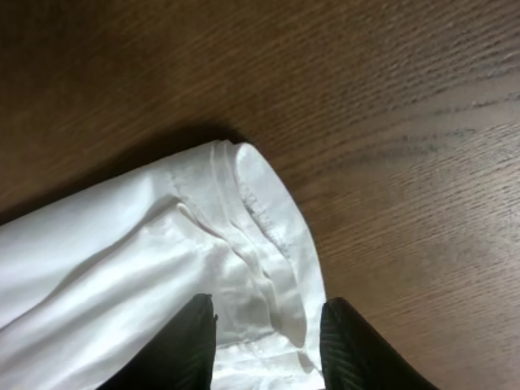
| fingers to the white cloth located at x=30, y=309 forward along the gripper's pointing direction | 7.6 centimeters |
| lateral move to align with the white cloth | left by 11.9 centimeters |
